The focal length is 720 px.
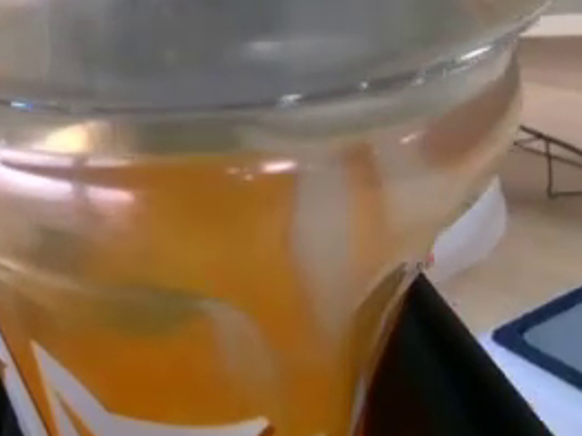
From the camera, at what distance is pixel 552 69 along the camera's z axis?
88.3 cm

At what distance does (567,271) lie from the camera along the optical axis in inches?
25.62

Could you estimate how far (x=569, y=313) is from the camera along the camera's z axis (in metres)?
0.444

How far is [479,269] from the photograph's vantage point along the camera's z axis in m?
0.679

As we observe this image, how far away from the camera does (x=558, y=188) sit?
0.841 metres

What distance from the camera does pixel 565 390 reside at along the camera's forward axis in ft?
1.233

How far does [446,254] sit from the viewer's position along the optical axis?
2.011 feet

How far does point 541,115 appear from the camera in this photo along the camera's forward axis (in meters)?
0.915
